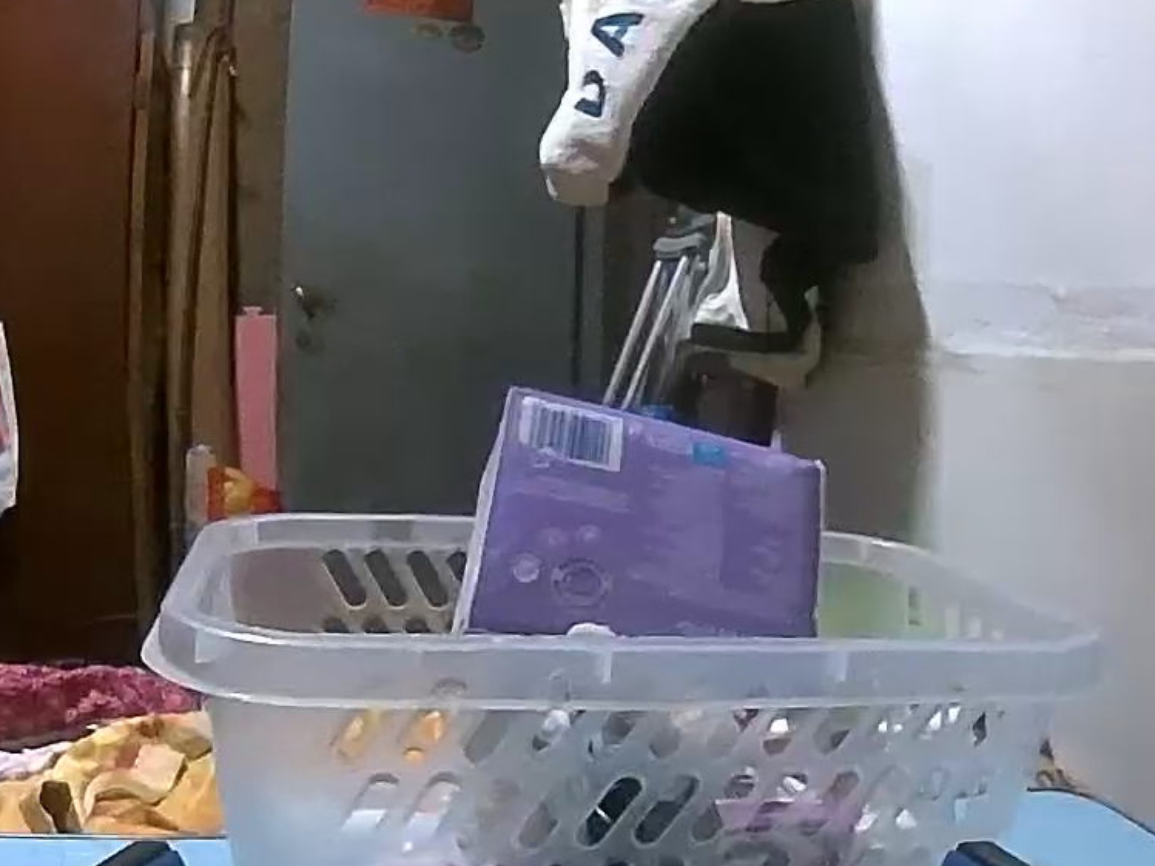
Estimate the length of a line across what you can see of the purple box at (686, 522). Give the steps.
Actual span ≈ 12.1 cm
Endpoints: (477, 510), (820, 531)
Apparent span = √((820 - 477)² + (531 - 510)²) = 344 px
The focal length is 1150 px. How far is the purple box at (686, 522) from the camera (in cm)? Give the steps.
Depth = focal length × actual span / apparent span = 1150 × 12.1 / 344 = 40.5 cm
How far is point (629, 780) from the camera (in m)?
0.303
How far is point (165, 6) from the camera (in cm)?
243.9
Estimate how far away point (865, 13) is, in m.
1.412
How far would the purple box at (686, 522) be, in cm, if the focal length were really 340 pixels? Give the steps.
Depth = focal length × actual span / apparent span = 340 × 12.1 / 344 = 12.0 cm
